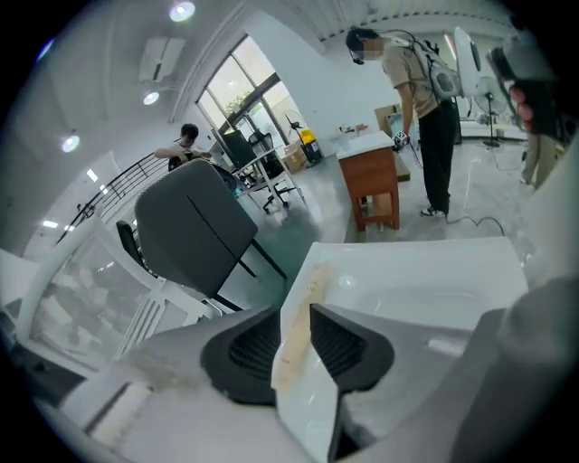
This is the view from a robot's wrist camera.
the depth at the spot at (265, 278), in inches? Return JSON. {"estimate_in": 41.1}
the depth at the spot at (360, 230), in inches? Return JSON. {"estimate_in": 50.2}
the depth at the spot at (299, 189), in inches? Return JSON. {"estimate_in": 77.3}
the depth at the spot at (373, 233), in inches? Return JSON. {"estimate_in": 46.3}
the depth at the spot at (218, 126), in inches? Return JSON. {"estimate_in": 142.7}
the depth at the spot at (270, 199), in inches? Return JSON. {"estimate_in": 84.0}
